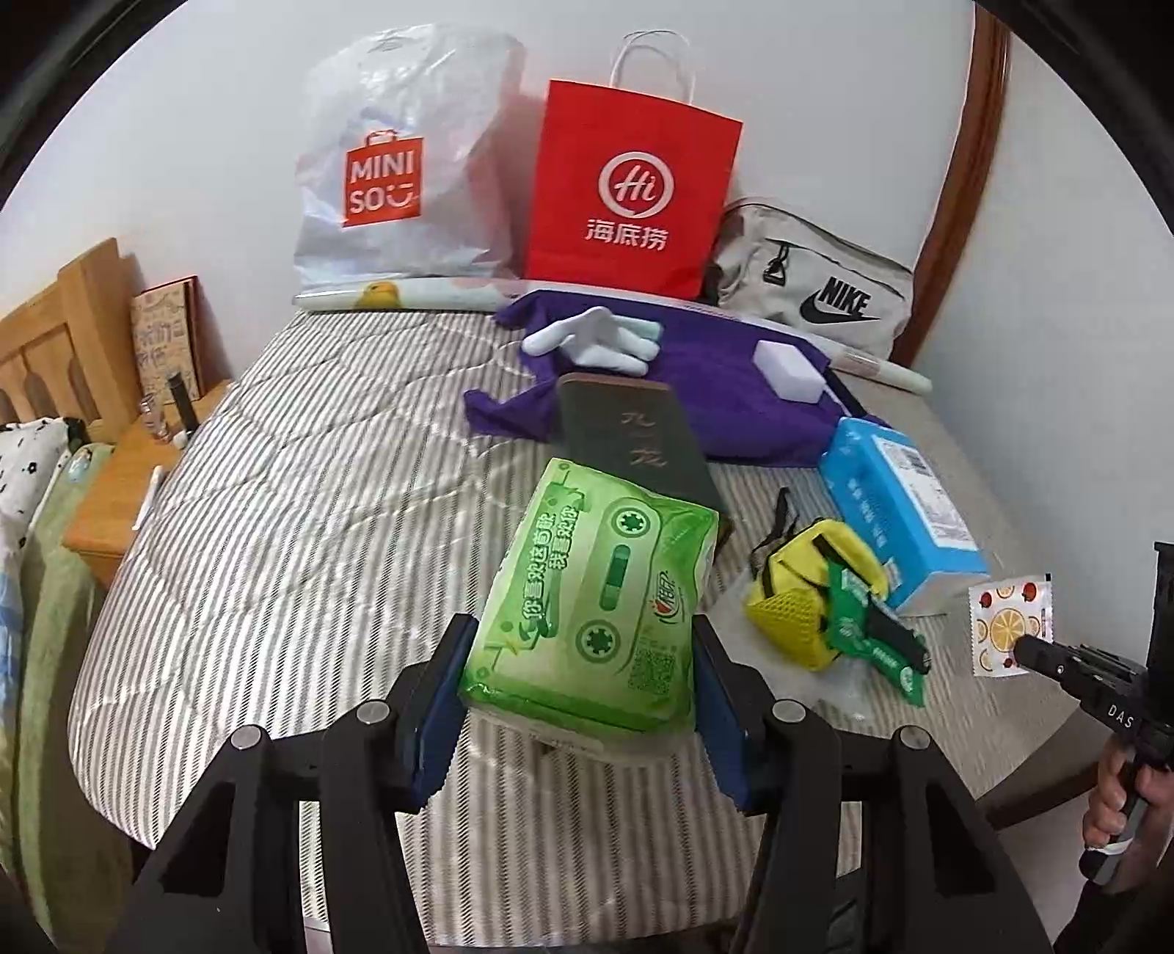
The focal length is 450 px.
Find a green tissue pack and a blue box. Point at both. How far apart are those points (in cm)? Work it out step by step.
Green tissue pack: pixel (580, 657), depth ≈ 9.7 cm
Blue box: pixel (886, 492), depth ≈ 26.4 cm
Gap across the image ≈ 22.1 cm
Depth gap = 26.4 - 9.7 = 16.7 cm
Total distance = sqrt(gap across the image^2 + depth gap^2) = sqrt(22.1^2 + 16.7^2) = 27.7 cm
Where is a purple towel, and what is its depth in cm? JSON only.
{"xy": [739, 422], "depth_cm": 31.4}
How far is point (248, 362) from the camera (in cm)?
59.7
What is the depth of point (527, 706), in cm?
9.1
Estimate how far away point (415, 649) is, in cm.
20.2
